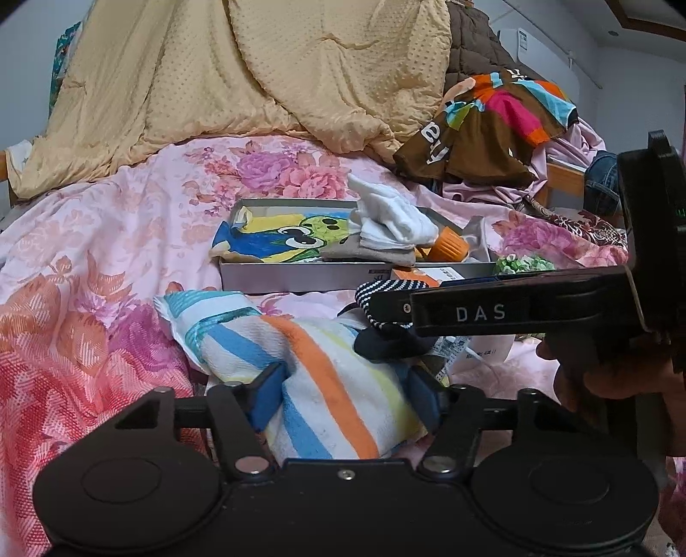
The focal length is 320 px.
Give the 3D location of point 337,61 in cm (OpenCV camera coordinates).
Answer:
(-3.2, -73.4, 80.7)

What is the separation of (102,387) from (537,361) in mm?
333

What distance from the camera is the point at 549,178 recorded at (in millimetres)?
587

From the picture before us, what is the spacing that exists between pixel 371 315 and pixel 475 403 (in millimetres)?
92

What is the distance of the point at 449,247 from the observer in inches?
14.29

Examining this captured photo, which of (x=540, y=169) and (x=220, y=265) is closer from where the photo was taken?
(x=220, y=265)

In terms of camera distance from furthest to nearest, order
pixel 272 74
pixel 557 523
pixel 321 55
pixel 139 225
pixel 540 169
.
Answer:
pixel 321 55 > pixel 272 74 > pixel 540 169 > pixel 139 225 > pixel 557 523

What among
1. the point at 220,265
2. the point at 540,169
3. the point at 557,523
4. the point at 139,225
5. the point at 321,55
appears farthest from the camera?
the point at 321,55

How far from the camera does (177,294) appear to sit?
18.9 cm

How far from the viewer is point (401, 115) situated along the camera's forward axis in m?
0.716

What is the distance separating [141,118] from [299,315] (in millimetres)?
659

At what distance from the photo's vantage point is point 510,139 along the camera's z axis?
1.891 ft

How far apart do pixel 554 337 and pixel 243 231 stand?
43.3 centimetres

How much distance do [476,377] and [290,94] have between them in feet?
2.526

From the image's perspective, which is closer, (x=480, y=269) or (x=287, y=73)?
(x=480, y=269)

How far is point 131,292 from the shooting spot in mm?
213

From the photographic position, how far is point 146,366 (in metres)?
0.156

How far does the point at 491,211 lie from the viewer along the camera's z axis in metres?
0.554

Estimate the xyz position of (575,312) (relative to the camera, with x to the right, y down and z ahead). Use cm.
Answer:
(8.6, 0.6, 9.9)

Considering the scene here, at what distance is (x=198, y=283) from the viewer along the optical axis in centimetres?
28.8

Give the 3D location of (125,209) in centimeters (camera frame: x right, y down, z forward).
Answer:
(-30.4, -11.8, 35.2)
